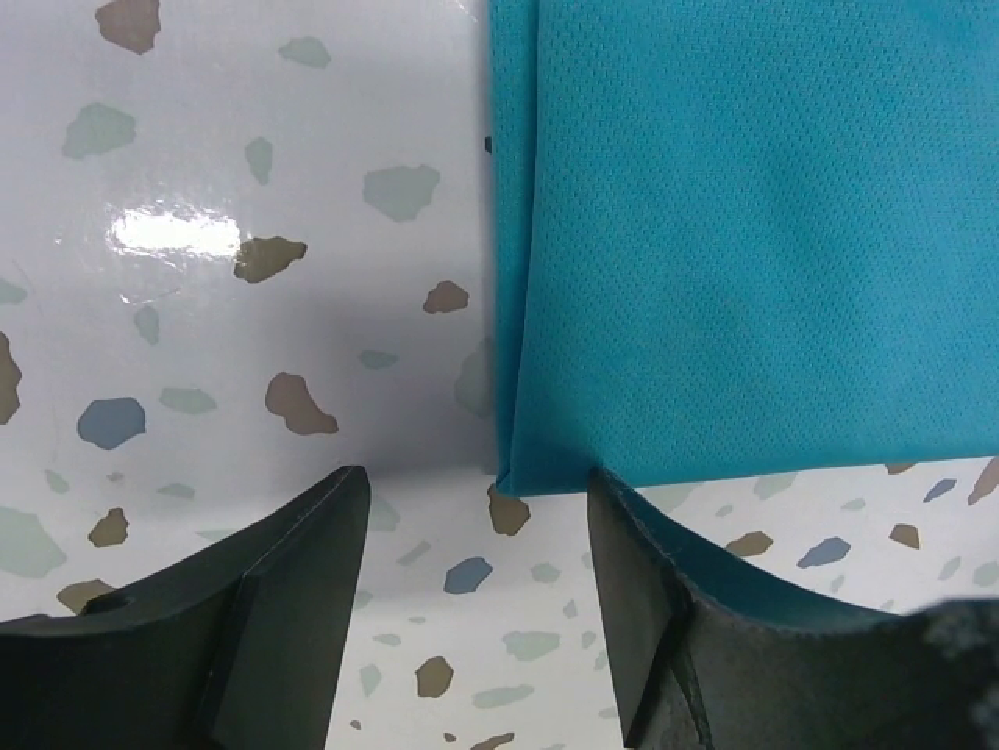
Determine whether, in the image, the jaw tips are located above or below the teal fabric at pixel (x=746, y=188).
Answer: The jaw tips appear below the teal fabric at pixel (x=746, y=188) in the image.
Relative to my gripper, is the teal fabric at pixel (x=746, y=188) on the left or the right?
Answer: Looks like right.
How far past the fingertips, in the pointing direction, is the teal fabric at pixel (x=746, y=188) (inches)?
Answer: Roughly 1.5 in ahead of the tips.
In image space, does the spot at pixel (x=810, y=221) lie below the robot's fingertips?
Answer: No.
